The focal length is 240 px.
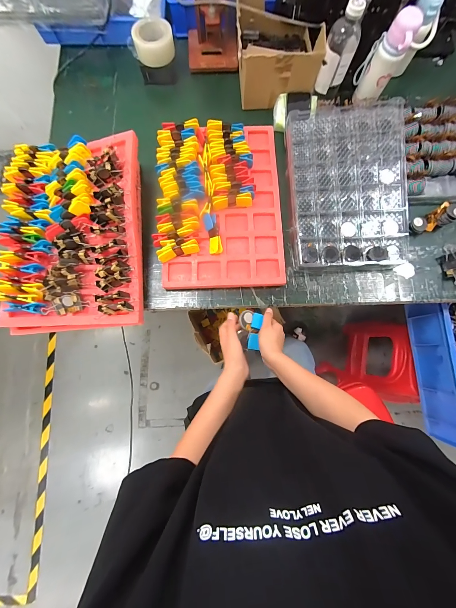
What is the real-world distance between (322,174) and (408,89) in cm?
63.2

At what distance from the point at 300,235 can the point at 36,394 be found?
62.25 inches

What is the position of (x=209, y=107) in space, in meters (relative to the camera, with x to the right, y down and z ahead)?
(-0.064, -0.665, 0.826)

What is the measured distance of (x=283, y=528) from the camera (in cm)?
21.9

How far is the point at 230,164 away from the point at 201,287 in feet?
1.176

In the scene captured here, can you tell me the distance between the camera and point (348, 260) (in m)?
0.667

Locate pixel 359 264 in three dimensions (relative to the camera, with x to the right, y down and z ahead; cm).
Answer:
(35.5, -10.9, 66.4)

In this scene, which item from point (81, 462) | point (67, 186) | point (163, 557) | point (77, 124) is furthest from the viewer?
point (81, 462)

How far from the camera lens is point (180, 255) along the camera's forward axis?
2.210ft

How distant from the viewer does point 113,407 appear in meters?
1.363

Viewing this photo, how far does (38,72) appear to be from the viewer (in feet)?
3.837

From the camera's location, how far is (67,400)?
4.418 ft

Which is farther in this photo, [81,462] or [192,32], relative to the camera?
[81,462]

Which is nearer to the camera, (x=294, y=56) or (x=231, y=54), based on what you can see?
(x=294, y=56)

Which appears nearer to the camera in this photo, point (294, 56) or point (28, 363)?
point (294, 56)

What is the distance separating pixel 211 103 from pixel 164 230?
1.705 feet

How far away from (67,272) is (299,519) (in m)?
0.644

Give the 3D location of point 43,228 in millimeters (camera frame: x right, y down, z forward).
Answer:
(-472, -195, 623)

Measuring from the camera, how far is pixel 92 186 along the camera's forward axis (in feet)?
2.041

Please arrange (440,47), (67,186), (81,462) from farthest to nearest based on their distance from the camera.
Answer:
1. (81,462)
2. (440,47)
3. (67,186)

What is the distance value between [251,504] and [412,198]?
2.889 feet

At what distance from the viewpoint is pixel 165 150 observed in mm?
702

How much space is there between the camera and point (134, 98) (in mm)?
813
